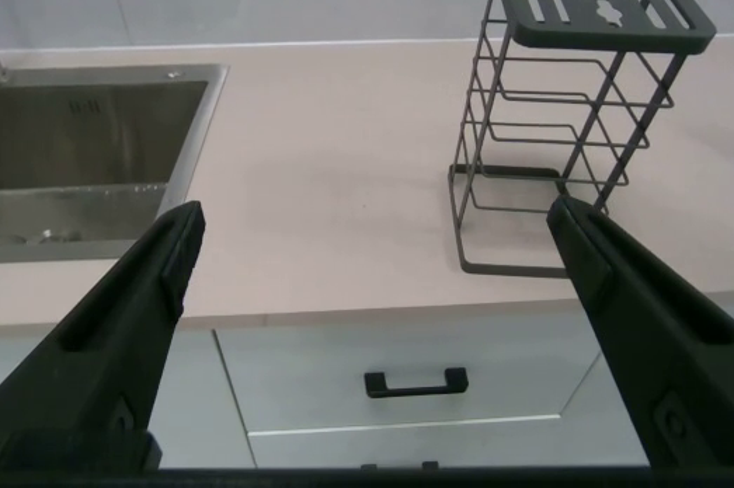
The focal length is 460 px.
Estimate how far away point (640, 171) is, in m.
0.526
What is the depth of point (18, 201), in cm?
77.2
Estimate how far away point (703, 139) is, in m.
0.578
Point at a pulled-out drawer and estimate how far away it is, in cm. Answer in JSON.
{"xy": [312, 373], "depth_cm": 45.9}
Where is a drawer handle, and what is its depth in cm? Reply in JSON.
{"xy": [455, 375], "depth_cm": 47.4}
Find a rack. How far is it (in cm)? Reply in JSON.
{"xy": [623, 23], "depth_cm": 28.2}
